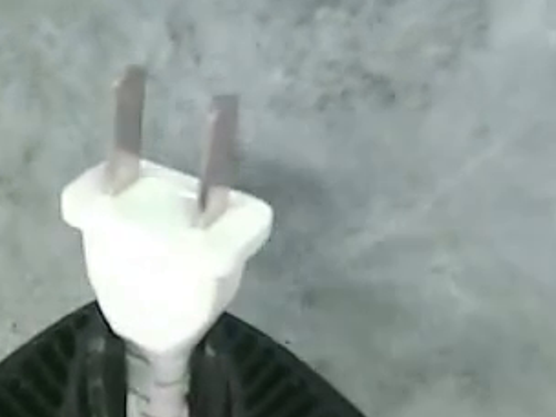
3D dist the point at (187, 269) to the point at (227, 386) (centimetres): 2
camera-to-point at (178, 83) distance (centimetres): 13
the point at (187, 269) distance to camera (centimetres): 11
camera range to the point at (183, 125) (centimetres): 13
